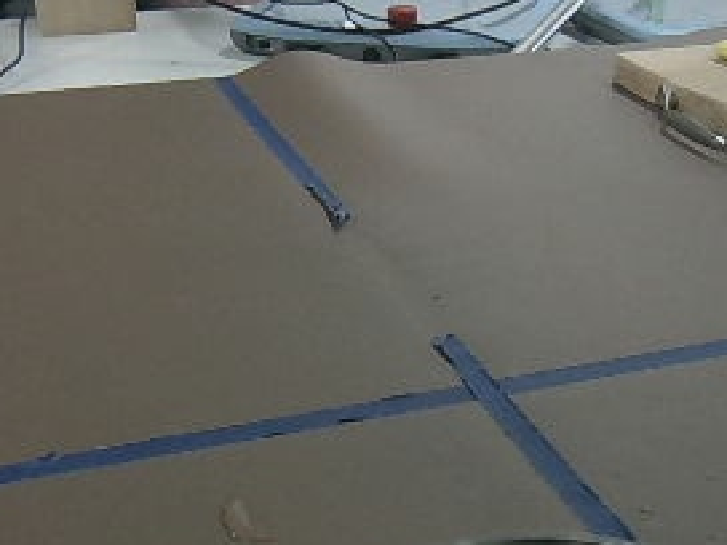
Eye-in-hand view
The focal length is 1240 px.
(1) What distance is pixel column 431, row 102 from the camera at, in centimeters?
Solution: Depth: 69.0cm.
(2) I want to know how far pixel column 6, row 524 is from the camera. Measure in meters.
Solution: I'd say 0.333m.
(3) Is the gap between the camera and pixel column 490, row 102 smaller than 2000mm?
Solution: Yes
